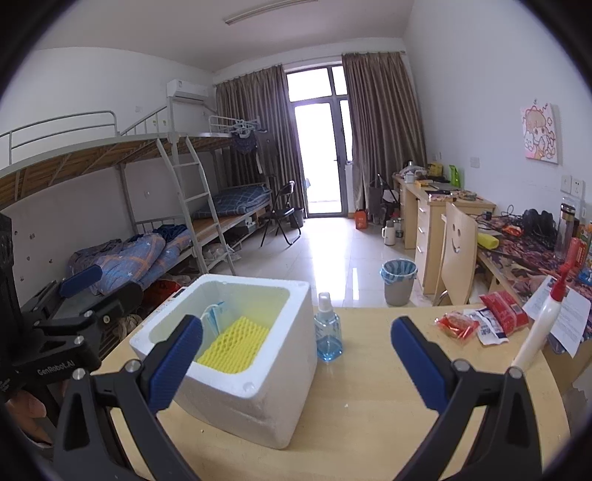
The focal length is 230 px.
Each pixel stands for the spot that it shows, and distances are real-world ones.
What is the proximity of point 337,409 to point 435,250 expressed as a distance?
1481 millimetres

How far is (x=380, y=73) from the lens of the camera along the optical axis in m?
2.451

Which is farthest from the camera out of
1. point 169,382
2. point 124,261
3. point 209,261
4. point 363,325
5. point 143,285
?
point 209,261

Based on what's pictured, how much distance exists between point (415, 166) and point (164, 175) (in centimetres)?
326.1

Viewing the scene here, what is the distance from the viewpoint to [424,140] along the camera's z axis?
268.0cm

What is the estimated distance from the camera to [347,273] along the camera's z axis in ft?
6.805

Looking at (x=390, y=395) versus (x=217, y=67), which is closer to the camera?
(x=390, y=395)

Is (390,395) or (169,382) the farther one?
(390,395)

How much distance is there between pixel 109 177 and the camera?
1.765 m

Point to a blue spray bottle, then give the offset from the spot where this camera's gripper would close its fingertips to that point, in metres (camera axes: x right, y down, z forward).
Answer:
(327, 329), offset (0.046, 0.080, 0.198)

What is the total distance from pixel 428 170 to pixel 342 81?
2016 mm

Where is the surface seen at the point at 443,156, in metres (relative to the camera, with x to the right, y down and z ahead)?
(1.735, -1.131, 2.094)

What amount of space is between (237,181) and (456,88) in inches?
141.83

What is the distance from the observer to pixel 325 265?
2260 millimetres

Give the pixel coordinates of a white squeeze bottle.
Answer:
[539, 325]

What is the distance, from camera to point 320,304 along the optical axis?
0.316 meters

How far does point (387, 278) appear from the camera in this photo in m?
1.465

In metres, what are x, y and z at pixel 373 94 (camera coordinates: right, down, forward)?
(1.163, -2.359, 2.651)

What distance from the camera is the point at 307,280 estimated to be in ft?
6.727
